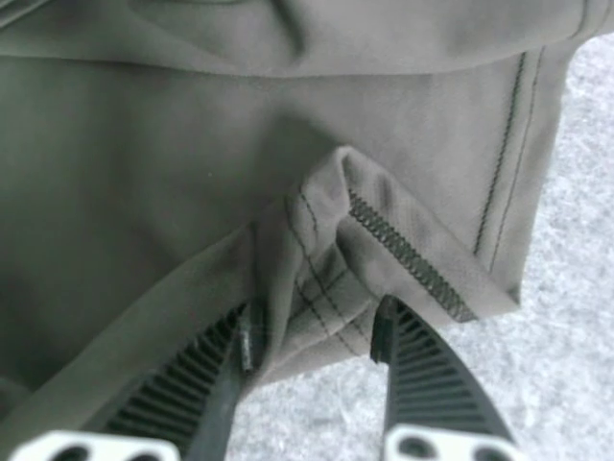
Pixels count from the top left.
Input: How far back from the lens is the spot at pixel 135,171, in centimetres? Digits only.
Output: 14.8
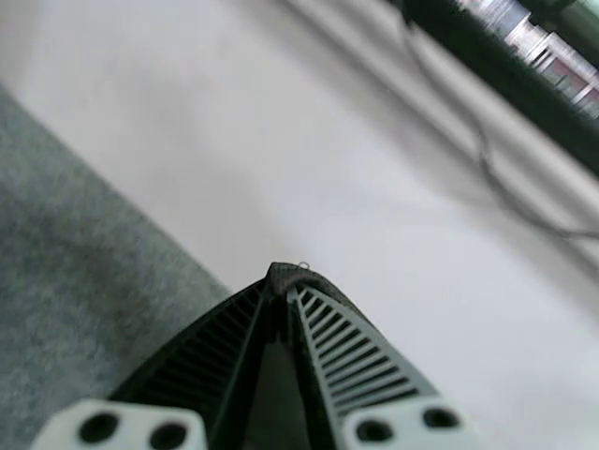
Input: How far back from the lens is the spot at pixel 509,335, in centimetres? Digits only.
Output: 31.1
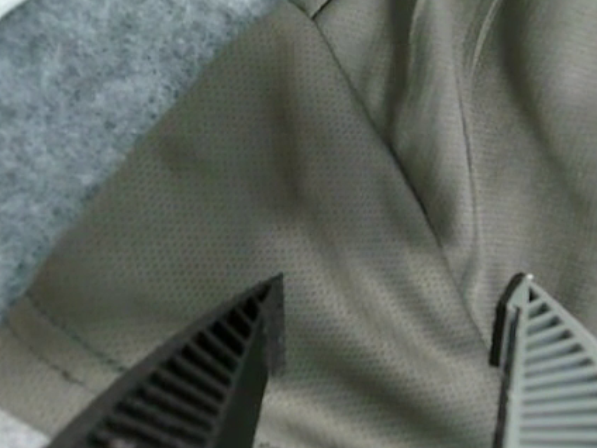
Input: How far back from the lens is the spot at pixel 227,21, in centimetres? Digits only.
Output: 14.4
